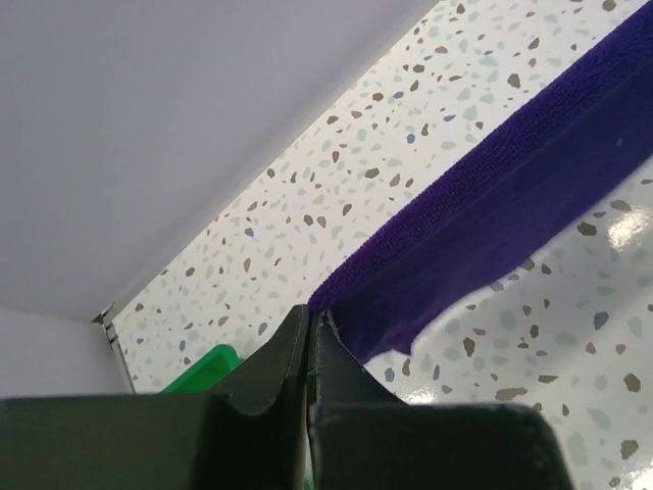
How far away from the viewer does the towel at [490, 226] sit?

6.1 inches

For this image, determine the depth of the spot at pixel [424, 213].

5.7 inches

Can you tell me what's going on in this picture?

A dark gripper is at the edge of a purple cloth lying on a white speckled surface, with part of a green object showing beside the gripper.

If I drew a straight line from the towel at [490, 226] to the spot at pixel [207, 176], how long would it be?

22.1 inches

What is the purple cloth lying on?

It is lying on a white surface with grey and brown speckles.

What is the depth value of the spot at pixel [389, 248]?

5.7 inches

